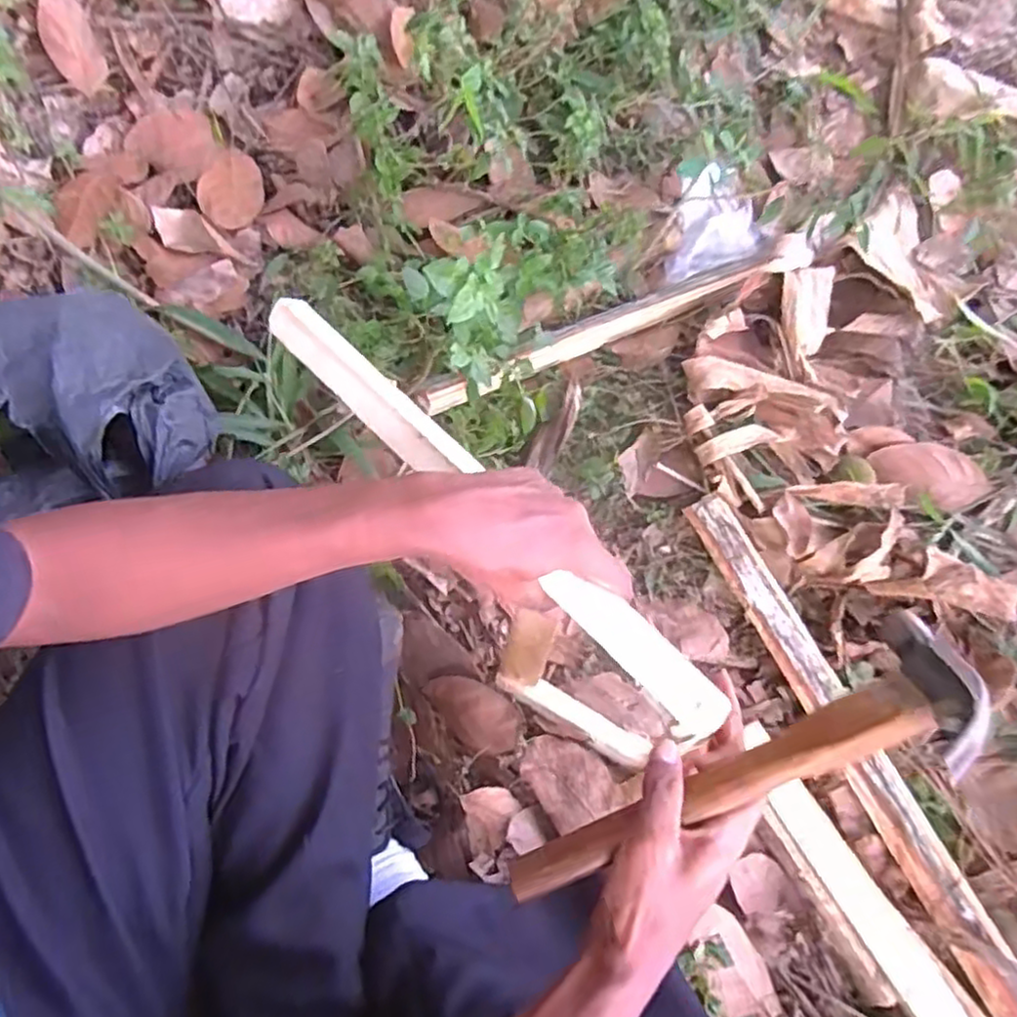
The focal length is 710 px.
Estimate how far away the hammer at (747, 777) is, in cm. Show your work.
Edges: (525, 899), (938, 633)
Physical size across the view ~ 27.2 cm
Size in the image = sqrt((938 - 525)**2 + (899 - 633)**2) = 491 px
Depth = focal length * physical size / size in the image = 710 * 27.2 / 491 = 39.3 cm
